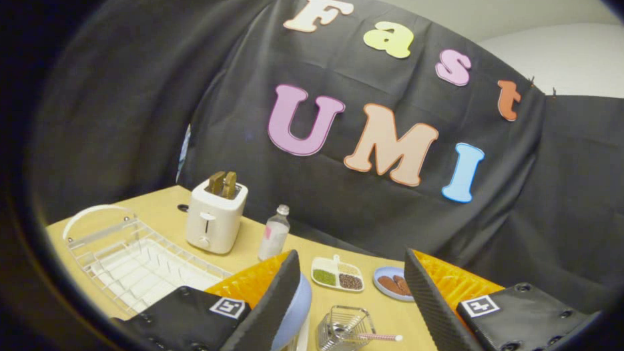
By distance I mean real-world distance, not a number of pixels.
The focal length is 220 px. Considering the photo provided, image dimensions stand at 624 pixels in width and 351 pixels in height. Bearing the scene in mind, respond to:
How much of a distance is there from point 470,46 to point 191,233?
1579 millimetres

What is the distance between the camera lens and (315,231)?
89.8 centimetres

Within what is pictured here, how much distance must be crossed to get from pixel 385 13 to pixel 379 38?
22.7cm

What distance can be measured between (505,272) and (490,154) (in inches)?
28.83

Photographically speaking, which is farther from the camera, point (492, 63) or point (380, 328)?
point (492, 63)

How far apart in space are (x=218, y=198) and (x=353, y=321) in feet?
1.475

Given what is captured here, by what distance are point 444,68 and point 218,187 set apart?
112.4cm

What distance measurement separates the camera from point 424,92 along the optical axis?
812 mm

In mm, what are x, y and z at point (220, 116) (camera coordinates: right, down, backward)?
(-414, -286, -872)

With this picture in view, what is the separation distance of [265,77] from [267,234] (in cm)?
72.6

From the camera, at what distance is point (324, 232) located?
0.897 m

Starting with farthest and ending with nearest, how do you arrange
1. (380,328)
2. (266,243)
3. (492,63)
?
(492,63), (266,243), (380,328)

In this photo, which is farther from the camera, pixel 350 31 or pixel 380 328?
pixel 350 31

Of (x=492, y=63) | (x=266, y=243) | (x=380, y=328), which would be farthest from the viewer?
(x=492, y=63)

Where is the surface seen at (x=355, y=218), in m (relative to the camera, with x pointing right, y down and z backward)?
(0.175, 0.207, -0.879)

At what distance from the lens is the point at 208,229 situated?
1.604 ft

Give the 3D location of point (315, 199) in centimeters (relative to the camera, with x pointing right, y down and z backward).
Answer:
(1.1, 11.3, -88.3)

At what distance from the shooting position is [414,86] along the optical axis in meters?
0.816

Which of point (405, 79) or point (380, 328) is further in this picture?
point (405, 79)

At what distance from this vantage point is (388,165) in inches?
33.01

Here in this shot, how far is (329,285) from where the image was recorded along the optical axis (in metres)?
0.520

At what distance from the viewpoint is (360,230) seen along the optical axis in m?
0.887

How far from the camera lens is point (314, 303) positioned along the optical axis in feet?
1.455
